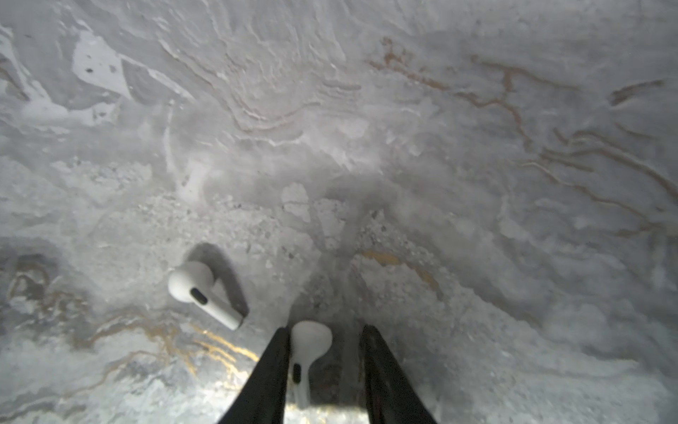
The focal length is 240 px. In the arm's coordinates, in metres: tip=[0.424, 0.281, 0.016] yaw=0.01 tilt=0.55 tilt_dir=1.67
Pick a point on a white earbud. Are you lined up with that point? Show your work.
White earbud: pixel (310, 337)
Spot straight below the gripper: (324, 341)
Error right in the image ≈ -0.005 m
Error up in the image ≈ 0.002 m
Image right, in the arm's axes = (cos(yaw), sin(yaw)) = (cos(0.01), sin(0.01)) = (1.000, 0.010)
Image up, in the arm's axes = (-sin(yaw), cos(yaw)) = (-0.010, 1.000)
Move = error right × image right + error up × image up = -0.005 × (1.000, 0.010) + 0.002 × (-0.010, 1.000) = (-0.005, 0.002) m
New position = tip + move = (0.424, 0.281) + (-0.005, 0.002) = (0.419, 0.283) m
Distance to move = √((-0.005)² + 0.002²) = 0.005 m
Lined up (within 0.02 m)? 0.005 < 0.02, so yes
